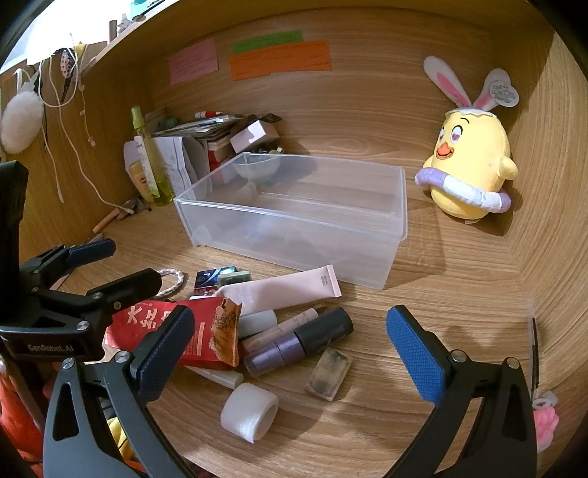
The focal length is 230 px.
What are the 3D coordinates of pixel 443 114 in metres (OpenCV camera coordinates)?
(0.280, -0.237, 0.291)

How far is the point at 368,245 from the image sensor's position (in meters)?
0.186

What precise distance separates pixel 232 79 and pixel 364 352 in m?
0.522

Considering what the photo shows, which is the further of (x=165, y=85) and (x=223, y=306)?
(x=165, y=85)

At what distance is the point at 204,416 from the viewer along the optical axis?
13.3 centimetres

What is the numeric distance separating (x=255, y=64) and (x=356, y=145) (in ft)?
0.868

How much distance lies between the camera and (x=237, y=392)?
120mm

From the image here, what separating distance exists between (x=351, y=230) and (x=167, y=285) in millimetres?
222

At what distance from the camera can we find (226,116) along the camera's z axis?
39.9 cm

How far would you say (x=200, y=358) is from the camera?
138mm

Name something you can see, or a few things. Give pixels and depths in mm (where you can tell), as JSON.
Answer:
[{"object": "clear plastic bin", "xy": [294, 221]}, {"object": "white foam roll", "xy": [250, 410], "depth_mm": 110}, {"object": "grey block", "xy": [329, 373], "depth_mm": 149}, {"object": "purple-and-black bottle", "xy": [298, 342], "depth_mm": 161}, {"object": "red foil pouch", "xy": [206, 331], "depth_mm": 152}, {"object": "yellow plush chick", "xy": [470, 169], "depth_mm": 215}]

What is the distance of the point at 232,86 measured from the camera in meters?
0.389

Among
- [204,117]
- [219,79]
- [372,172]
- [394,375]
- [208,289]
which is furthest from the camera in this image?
[204,117]

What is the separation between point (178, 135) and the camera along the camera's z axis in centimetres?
34.5

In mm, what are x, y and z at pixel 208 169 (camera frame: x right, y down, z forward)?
(-159, -146, 406)

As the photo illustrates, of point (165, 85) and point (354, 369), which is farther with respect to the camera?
point (165, 85)

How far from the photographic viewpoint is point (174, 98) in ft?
1.424

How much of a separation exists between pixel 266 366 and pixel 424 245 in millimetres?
238
